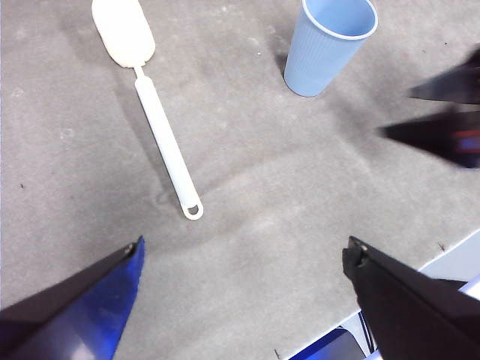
delta to the cup located at <330, 46> (gripper frame): 84 millimeters to the right, 77 millimeters up and 262 millimeters forward
